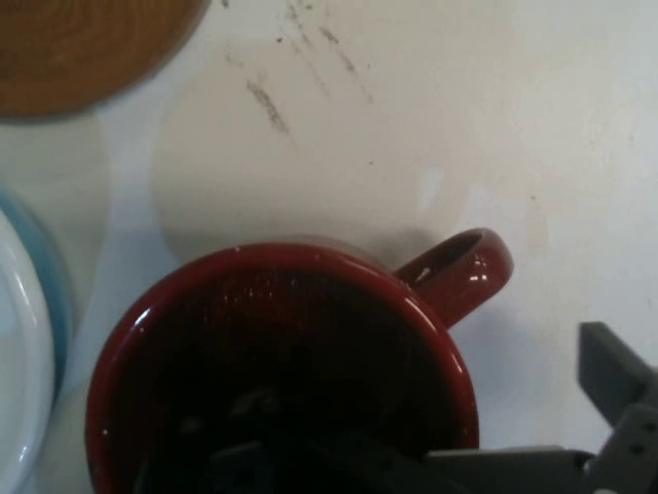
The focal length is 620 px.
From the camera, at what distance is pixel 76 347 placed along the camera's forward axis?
9.44 inches

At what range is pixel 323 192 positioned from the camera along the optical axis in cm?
23.2

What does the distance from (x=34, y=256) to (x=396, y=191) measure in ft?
0.45

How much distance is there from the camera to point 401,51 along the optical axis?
226 millimetres

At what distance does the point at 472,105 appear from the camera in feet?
0.75

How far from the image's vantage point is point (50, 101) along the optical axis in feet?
0.73

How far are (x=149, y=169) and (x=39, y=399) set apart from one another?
88 millimetres

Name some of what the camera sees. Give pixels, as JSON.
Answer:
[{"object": "red mug", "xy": [297, 270]}]

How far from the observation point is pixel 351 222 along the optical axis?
233 mm

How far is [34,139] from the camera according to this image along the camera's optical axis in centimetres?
23.3

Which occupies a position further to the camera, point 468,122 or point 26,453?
point 468,122

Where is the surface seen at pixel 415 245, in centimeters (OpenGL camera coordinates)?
(3.2, 0.0, -23.3)

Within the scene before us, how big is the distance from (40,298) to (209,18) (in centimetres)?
11.4

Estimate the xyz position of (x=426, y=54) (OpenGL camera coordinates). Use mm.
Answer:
(35, 70, -226)

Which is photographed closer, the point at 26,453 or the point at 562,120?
the point at 26,453

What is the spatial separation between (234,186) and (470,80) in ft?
0.31

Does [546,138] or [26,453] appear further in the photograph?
[546,138]

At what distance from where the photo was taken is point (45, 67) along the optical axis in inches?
8.77
